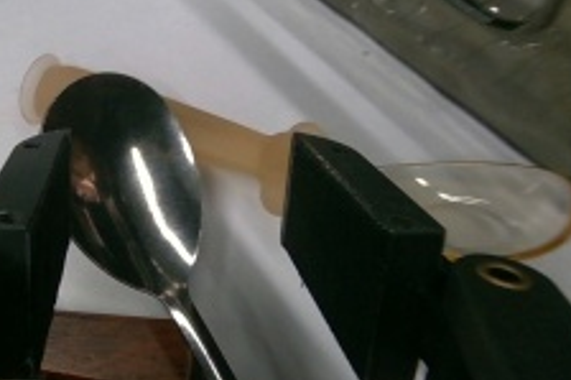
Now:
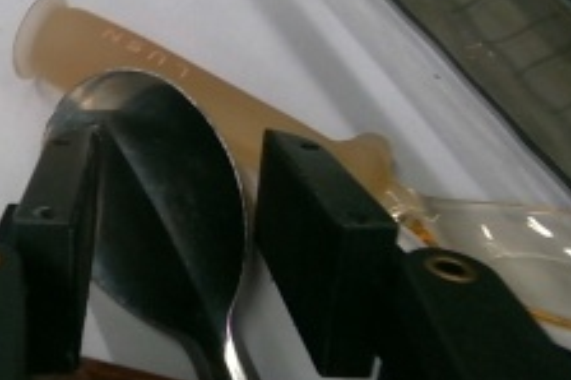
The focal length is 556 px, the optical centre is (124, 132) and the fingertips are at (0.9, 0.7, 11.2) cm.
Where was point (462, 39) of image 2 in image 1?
[378, 22]
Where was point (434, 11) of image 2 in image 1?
[352, 4]
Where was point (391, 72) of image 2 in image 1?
[327, 58]
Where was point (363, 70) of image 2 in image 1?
[305, 63]
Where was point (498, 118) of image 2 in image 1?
[416, 75]
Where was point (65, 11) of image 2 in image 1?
[57, 68]
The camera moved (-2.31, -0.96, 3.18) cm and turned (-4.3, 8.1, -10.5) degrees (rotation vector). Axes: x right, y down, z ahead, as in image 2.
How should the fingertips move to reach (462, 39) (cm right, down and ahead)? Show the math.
Same point in image 1: (378, 22)
Lens distortion: small
Without the rotation = (378, 22) rotated by (4.3, -8.1, 10.5) degrees = (310, 25)
Disparity in x = 310 - 462 = -152 px
Pixels from centre = 310 - 124 = 186 px
Depth = (focal length * move right - pixels from centre * move ahead) / disparity = (556 * (-2.31) - 186 * 3.18) / (-152) = (-1284.36 - 591.48) / (-152) = -1875.84 / (-152) = 12.3 cm
Right of the camera = (x - centre x) * depth / focal length = (462 - 124) * 12.3 / 556 = 7.5 cm
Down from the camera = (y - centre y) * depth / focal length = (39 - 132) * 12.3 / 556 = -2.1 cm
Offset = (right, down, depth) - fingertips = (7.5, -2.1, 12.3) - (0.9, 0.7, 11.2) = (6.6, -2.8, 1.1) cm
Between the fingers? no
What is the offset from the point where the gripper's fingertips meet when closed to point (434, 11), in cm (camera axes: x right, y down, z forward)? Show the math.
Same point in image 1: (352, 4)
Lens distortion: small
Without the rotation = (352, 4) rotated by (4.3, -8.1, 10.5) degrees = (290, 2)
Disparity in x = 290 - 434 = -144 px
Pixels from centre = 290 - 124 = 166 px
Depth = (focal length * move right - pixels from centre * move ahead) / disparity = (556 * (-2.31) - 166 * 3.18) / (-144) = (-1284.36 - 527.88) / (-144) = -1812.24 / (-144) = 12.6 cm
Right of the camera = (x - centre x) * depth / focal length = (434 - 124) * 12.6 / 556 = 7.0 cm
Down from the camera = (y - centre y) * depth / focal length = (11 - 132) * 12.6 / 556 = -2.7 cm
Offset = (right, down, depth) - fingertips = (7.0, -2.7, 12.6) - (0.9, 0.7, 11.2) = (6.1, -3.4, 1.4) cm
Between the fingers? no
